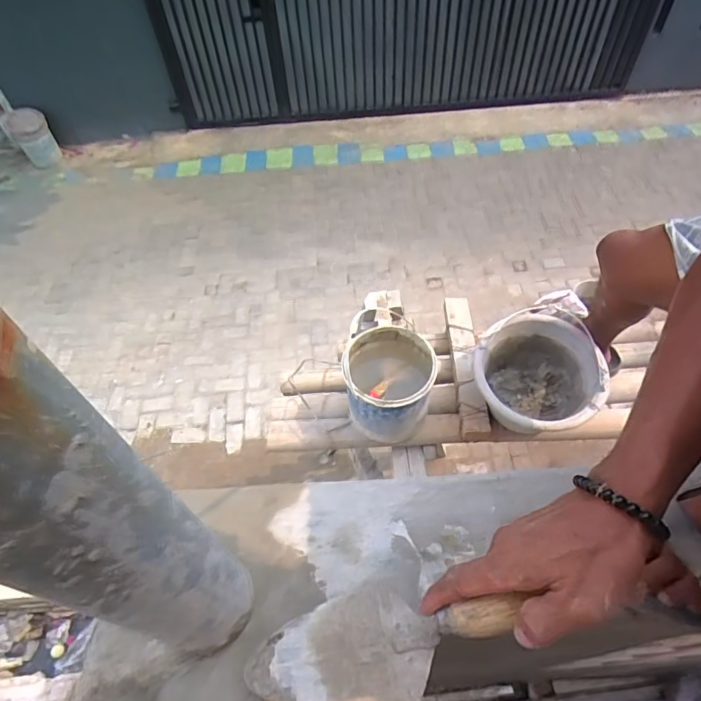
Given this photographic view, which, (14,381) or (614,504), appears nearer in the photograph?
(14,381)

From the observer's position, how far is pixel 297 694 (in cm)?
33.8

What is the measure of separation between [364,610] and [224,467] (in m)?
2.10

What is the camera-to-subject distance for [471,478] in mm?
464

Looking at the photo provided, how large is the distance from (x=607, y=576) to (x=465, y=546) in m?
0.17

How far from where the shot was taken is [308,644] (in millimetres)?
360

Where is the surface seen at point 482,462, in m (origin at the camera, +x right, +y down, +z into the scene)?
(0.617, 0.524, 2.251)

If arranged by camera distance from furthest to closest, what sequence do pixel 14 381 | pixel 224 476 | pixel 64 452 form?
pixel 224 476 → pixel 64 452 → pixel 14 381

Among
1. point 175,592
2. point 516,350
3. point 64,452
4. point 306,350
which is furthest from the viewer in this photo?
point 306,350

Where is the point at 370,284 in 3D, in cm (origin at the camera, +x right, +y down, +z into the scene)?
(12.0, -39.2, 285.2)

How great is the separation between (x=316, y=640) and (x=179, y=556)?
15.9 cm

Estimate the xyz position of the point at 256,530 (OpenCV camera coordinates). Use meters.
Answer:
(-0.087, 0.166, 0.445)

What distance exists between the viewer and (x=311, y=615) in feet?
1.23

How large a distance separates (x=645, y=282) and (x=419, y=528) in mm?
497

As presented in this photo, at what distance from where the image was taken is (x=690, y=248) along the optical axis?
1.795ft

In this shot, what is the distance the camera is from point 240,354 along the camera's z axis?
2.70 metres

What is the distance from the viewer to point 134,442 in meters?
2.35

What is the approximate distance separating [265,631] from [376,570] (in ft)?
0.34

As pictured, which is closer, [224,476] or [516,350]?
[516,350]

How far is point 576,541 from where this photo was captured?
28.5cm

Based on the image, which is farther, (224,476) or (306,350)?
(306,350)

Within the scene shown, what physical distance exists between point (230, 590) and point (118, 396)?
2367mm

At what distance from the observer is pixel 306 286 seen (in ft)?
9.42
